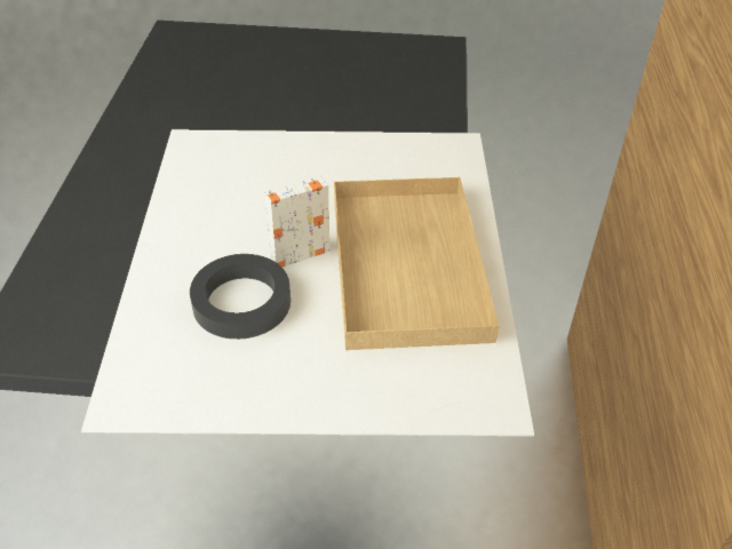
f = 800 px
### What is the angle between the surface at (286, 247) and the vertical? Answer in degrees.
0 deg

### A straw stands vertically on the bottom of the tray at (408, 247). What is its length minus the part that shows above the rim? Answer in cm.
2.6 cm

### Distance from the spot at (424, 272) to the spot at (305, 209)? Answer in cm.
15.8 cm

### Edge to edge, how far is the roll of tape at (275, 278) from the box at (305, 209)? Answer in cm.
0.9 cm

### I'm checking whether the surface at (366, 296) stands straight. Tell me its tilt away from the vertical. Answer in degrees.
90 deg

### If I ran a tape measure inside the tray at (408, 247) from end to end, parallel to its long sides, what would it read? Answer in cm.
25.3 cm

